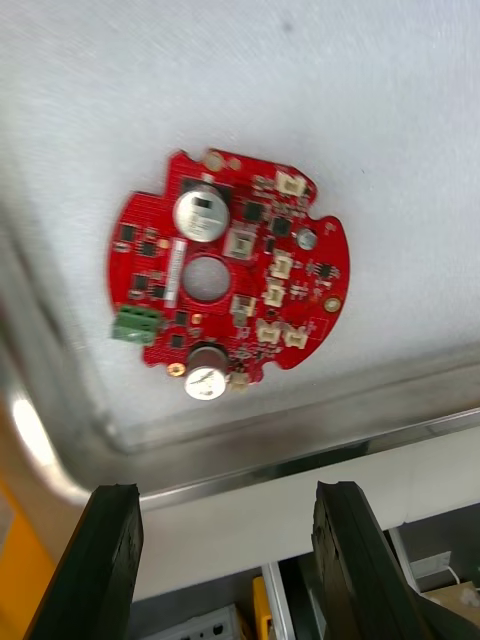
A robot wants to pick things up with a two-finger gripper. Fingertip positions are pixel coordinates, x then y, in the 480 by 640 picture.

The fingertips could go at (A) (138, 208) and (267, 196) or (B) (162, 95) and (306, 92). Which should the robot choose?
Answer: A

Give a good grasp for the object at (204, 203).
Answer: [[146, 188], [257, 227]]

